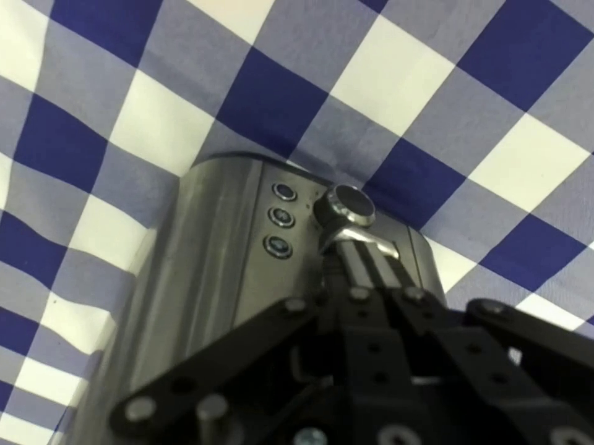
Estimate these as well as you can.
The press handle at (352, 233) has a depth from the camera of 7.3 inches.
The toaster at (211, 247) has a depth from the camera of 6.7 inches.
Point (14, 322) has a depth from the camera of 12.6 inches.
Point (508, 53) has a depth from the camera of 8.4 inches.
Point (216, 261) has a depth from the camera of 6.5 inches.
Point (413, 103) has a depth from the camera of 8.9 inches.
